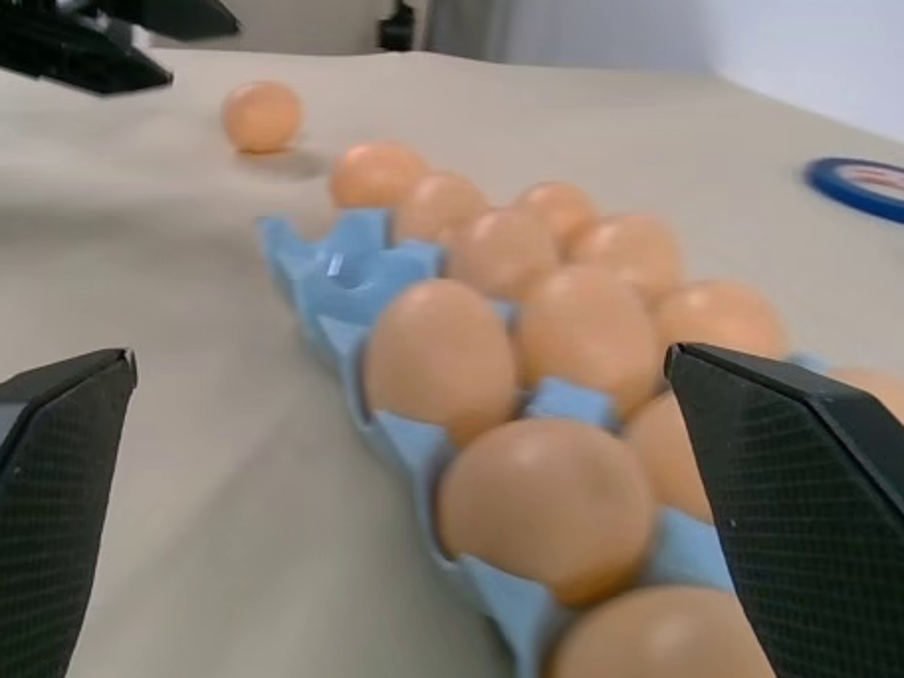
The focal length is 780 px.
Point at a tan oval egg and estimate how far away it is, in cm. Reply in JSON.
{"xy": [548, 498], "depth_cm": 16.0}
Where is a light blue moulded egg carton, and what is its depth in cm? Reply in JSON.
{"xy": [353, 282], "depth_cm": 28.2}
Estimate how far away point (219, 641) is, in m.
0.168
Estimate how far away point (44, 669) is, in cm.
7.3
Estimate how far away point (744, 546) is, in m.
0.085
